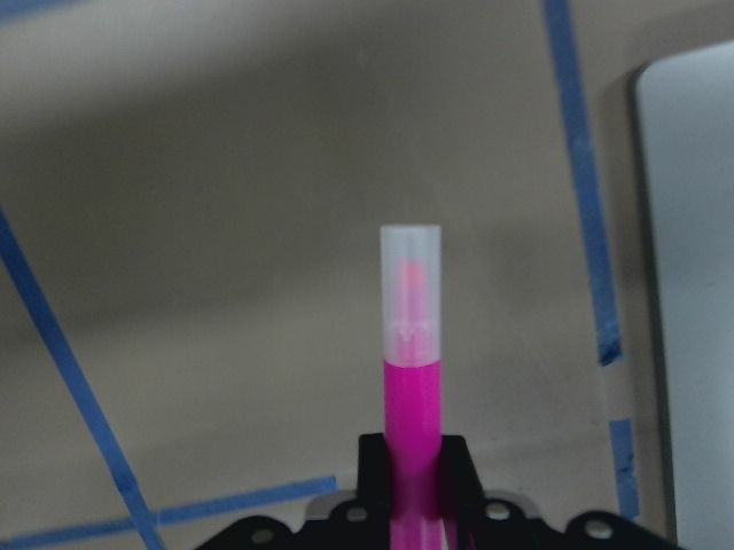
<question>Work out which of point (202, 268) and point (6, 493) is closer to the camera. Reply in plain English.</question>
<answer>Point (202, 268), it seems.</answer>
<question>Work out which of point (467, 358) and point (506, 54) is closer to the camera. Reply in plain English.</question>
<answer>Point (506, 54), it seems.</answer>
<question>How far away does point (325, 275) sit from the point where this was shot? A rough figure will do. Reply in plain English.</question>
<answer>Maybe 9 inches.</answer>
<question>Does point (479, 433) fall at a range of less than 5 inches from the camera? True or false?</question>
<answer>false</answer>
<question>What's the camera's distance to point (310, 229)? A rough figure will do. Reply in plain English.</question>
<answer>That's 9 inches.</answer>
